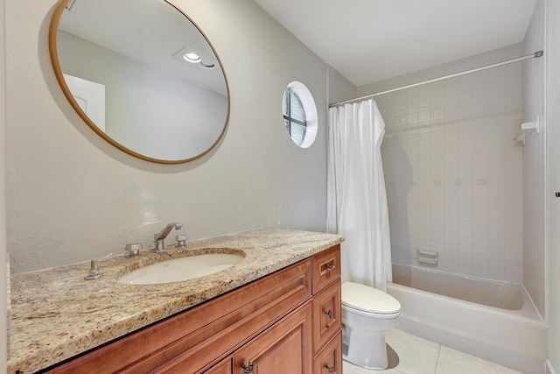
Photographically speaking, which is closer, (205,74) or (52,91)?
(52,91)

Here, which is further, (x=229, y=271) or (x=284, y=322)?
(x=284, y=322)

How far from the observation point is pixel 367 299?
1.62 m

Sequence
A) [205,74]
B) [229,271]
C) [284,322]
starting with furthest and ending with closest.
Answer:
[205,74] → [284,322] → [229,271]

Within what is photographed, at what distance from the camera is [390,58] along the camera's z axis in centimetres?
230

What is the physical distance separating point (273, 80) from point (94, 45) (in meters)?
1.06

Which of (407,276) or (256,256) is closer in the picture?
(256,256)

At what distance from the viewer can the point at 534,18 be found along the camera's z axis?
172 cm

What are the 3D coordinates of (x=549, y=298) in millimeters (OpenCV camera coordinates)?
(1595, 657, 1398)

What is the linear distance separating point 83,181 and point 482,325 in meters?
2.48

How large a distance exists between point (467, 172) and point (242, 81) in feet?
7.66

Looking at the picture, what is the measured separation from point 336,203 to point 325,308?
114cm

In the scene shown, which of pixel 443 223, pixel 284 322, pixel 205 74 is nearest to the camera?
pixel 284 322

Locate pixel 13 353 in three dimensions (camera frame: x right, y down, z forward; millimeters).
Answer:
(-404, 252, 359)

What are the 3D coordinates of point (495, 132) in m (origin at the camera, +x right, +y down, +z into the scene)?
(2.02, -0.51, 2.22)

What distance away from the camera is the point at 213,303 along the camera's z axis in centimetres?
64

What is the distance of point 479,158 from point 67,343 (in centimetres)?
303

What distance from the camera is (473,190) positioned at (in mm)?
2324

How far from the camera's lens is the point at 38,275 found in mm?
735

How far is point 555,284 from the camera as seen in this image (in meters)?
1.30

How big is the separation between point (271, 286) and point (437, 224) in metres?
2.39

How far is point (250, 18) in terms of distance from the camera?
156 centimetres

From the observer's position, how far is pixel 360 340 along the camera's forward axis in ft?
5.36
